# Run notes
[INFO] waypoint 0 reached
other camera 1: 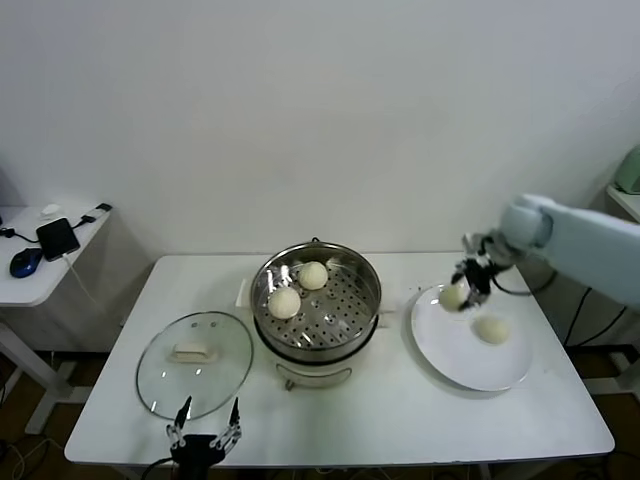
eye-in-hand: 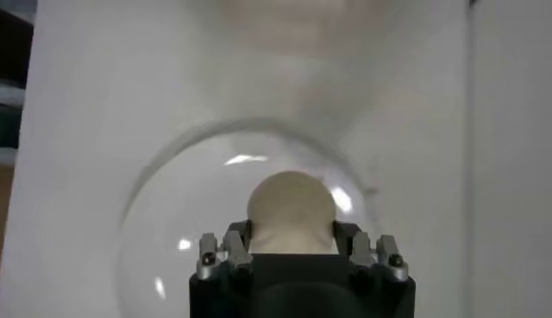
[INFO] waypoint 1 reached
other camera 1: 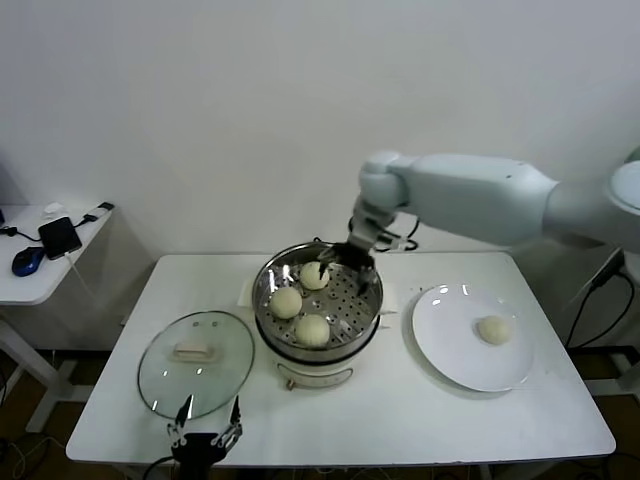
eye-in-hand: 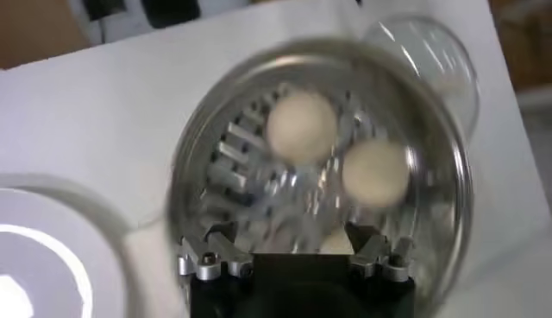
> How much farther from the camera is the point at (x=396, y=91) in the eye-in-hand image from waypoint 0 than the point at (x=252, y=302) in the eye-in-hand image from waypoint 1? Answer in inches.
11.5
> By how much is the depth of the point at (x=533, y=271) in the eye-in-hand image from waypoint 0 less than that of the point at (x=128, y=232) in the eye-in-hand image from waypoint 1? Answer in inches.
3.9
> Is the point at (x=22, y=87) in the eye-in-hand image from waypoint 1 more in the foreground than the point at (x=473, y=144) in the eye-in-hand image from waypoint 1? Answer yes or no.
yes
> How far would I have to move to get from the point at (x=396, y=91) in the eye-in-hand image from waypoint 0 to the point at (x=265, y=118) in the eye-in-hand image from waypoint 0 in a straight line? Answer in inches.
7.9
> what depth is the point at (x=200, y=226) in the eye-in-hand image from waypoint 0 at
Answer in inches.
15.4
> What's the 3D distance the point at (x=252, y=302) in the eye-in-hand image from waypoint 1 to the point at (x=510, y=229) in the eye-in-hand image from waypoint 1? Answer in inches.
27.6
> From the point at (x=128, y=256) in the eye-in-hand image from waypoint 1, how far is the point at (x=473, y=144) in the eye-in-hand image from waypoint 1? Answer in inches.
26.4
